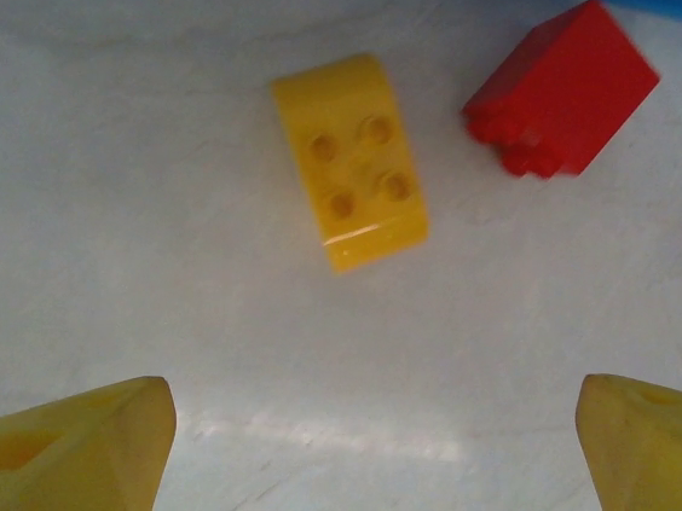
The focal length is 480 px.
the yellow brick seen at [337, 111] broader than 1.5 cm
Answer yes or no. Yes
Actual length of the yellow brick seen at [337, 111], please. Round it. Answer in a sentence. The length of the yellow brick seen at [337, 111] is about 6 cm.
